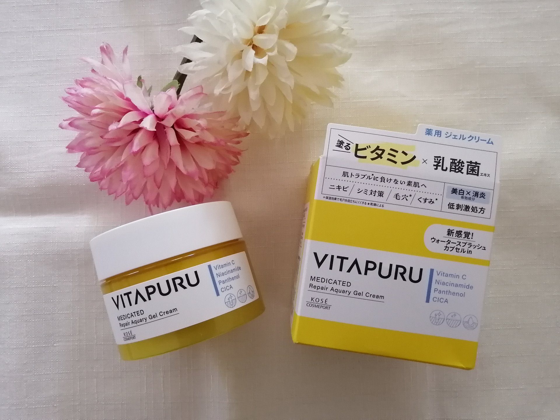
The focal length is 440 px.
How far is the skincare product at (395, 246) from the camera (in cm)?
21.2
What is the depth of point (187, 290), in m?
0.185
